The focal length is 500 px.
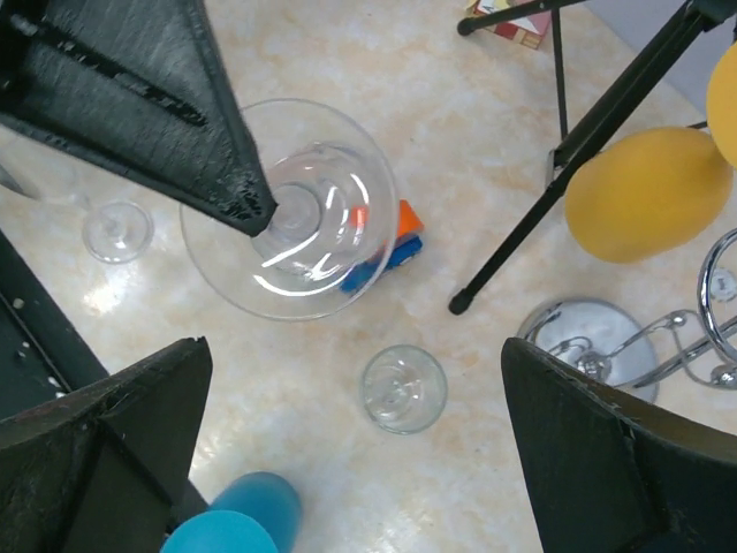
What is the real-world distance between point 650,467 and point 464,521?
1.451ft

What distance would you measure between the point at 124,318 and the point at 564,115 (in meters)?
0.493

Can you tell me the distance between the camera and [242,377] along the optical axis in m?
0.482

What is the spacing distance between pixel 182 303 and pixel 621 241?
1.290ft

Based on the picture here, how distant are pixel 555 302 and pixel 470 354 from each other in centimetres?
10.9

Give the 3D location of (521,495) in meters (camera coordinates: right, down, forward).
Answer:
(0.146, 0.210, 0.474)

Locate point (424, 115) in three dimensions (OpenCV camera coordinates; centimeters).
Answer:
(6.4, -18.4, 57.2)

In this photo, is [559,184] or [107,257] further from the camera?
[107,257]

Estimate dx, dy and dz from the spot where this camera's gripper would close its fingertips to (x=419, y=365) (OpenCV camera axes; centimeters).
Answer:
(5.6, 6.8, 35.0)

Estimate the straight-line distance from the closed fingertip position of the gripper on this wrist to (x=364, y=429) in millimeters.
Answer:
353

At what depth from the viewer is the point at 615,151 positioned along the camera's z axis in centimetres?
31.5

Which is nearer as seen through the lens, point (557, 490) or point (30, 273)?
point (557, 490)

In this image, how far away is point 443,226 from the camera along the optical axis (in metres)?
0.539

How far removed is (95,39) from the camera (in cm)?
12.5

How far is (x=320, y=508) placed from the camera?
1.500 ft

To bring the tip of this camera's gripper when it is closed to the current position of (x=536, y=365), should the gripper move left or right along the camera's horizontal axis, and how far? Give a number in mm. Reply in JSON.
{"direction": "right", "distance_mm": 46}

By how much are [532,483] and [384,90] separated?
52.6 cm

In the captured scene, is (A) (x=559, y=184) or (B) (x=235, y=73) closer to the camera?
(A) (x=559, y=184)

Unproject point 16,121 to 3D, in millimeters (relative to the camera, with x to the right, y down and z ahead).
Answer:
(-86, -38, 120)

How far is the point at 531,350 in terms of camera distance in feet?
0.420

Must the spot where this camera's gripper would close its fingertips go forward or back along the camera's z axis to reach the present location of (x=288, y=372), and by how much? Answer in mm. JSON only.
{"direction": "forward", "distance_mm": 338}

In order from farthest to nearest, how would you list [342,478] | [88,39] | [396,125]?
[396,125]
[342,478]
[88,39]

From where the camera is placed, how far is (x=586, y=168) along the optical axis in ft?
1.108

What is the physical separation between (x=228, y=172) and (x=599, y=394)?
112mm

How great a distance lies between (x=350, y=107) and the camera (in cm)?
56.7

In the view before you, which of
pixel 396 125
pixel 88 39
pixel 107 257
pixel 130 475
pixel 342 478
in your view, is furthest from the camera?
pixel 396 125

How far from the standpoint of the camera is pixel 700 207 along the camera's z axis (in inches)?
10.84
